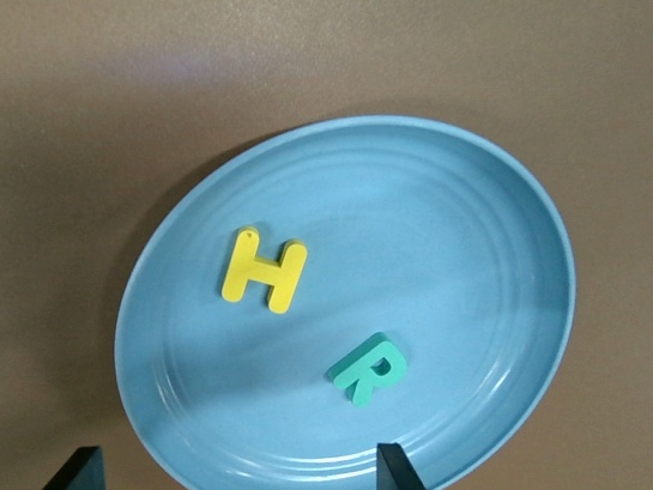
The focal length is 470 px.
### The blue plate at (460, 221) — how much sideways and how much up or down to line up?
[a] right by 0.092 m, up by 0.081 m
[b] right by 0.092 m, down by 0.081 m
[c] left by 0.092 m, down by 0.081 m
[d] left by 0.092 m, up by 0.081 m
a

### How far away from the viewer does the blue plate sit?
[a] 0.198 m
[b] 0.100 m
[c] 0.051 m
a

